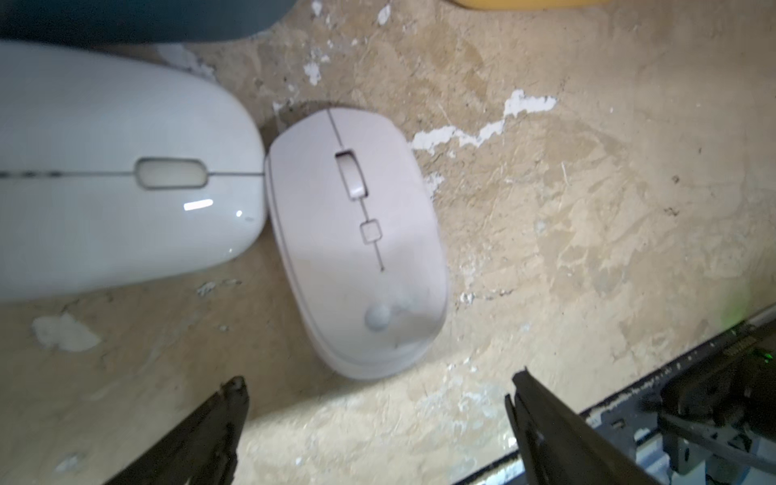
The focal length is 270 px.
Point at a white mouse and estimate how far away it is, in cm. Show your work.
Position in the image: (351, 209)
Edge pixels: (319, 112), (401, 370)
Size in the image = √((401 − 319)² + (370 − 112)²) = 271 px
Physical size ≈ 9.3 cm
Depth = focal length × physical size / size in the image = 270 × 9.3 / 271 = 9.3 cm
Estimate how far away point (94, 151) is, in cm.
6.7
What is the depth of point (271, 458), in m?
0.116
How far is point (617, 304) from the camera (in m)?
0.183
